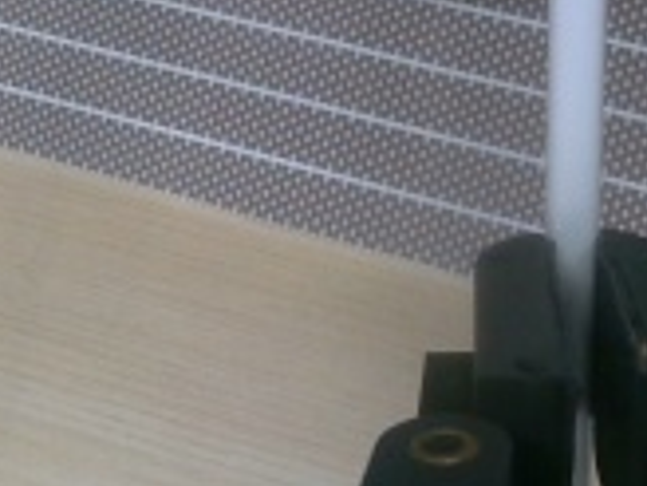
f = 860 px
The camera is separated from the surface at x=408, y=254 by 17.2 cm.
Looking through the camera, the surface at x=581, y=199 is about 9.0 cm away.
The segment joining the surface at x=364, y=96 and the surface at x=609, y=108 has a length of 4.9 cm.
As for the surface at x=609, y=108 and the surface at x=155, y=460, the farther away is the surface at x=155, y=460.
